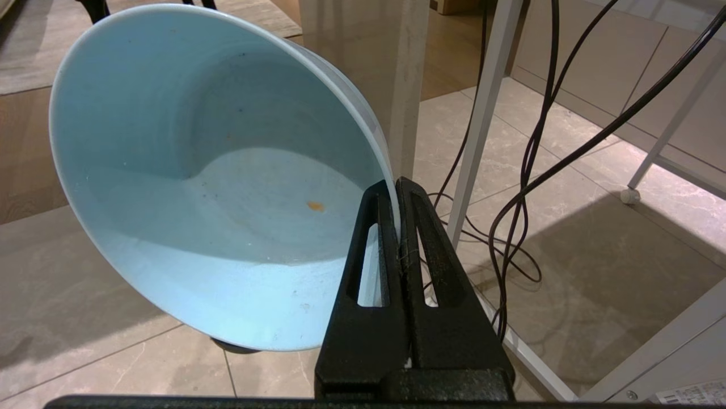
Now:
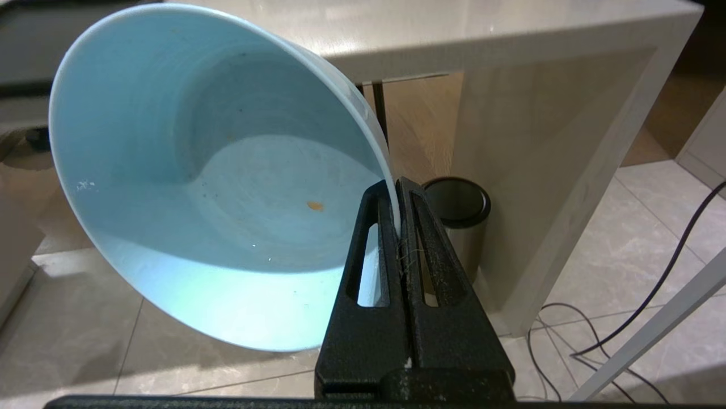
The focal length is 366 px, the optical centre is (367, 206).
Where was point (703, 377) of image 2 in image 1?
[553, 230]
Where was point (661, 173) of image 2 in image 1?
[502, 87]
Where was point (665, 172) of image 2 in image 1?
[504, 87]
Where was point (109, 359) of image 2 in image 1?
out of view
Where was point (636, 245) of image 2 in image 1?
[490, 144]
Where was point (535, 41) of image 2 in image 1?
out of view
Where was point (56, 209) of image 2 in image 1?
out of view
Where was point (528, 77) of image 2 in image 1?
out of view
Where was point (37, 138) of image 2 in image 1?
out of view
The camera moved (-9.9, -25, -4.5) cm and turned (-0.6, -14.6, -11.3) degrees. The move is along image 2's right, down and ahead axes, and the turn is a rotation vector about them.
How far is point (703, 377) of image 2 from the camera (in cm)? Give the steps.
Same point in image 1: (553, 230)
Lens distortion: small
Without the rotation = (553, 230) rotated by (0.6, 14.6, 11.3) degrees = (680, 283)
Shift in y = 283 - 377 = -94 px
Pixels from centre = 283 - 206 = 77 px
Depth = (focal length · move down - pixels from centre · move ahead) / shift = (366 · (-25) - 77 · (-4.5)) / (-94) = (-9150 - (-346.5)) / (-94) = -8803.5 / (-94) = 93.7 cm
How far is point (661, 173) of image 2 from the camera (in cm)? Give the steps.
Same point in image 1: (502, 87)
Lens distortion: small
Without the rotation = (502, 87) rotated by (0.6, 14.6, 11.3) degrees = (648, 108)
Shift in y = 108 - 173 = -65 px
Pixels from centre = 108 - 206 = -98 px
Depth = (focal length · move down - pixels from centre · move ahead) / shift = (366 · (-25) - (-98) · (-4.5)) / (-65) = (-9150 - 441) / (-65) = -9591 / (-65) = 147.6 cm
